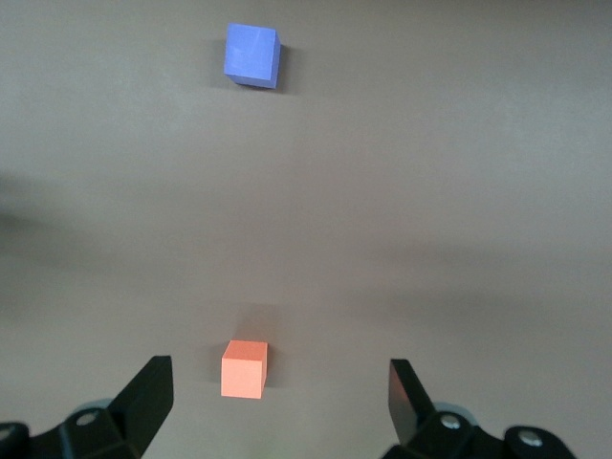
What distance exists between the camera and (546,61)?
50.4 centimetres

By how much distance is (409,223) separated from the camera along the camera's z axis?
553 mm

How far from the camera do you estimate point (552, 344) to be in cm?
58.8

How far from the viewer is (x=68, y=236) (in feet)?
1.859

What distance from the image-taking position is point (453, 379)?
0.604 m

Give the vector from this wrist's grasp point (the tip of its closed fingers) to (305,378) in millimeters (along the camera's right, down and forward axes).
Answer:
(6, 183, 444)

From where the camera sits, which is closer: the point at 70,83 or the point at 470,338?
the point at 70,83

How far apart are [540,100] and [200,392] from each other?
68.9cm

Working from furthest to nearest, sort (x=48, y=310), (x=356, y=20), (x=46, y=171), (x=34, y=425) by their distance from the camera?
(x=34, y=425)
(x=48, y=310)
(x=46, y=171)
(x=356, y=20)

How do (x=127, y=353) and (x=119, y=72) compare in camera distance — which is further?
(x=127, y=353)

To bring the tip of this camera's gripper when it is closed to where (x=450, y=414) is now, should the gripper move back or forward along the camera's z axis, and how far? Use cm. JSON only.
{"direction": "back", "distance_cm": 5.7}

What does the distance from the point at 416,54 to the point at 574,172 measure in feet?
0.941

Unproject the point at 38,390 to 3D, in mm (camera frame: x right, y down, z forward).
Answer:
(-457, 271, 622)

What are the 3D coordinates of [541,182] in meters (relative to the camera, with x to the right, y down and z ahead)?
(0.341, -0.071, 0.537)

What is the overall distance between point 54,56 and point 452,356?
2.443ft

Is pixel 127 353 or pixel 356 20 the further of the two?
pixel 127 353

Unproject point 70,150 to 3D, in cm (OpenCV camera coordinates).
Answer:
(-35.0, -11.8, 54.0)

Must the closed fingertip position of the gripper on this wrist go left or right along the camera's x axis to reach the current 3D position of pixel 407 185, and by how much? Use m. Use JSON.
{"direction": "right", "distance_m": 0.156}

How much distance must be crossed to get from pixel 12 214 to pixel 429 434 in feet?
2.212

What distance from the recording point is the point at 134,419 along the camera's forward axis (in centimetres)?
11.7

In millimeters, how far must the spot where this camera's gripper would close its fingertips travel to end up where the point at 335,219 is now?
401

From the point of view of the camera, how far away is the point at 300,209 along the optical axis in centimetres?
55.2

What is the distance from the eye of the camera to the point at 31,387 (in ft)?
2.036

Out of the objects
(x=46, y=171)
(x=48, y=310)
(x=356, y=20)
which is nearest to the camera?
(x=356, y=20)

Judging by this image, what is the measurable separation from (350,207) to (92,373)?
0.509 meters

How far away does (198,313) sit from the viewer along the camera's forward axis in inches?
23.17

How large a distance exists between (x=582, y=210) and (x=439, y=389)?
355 mm
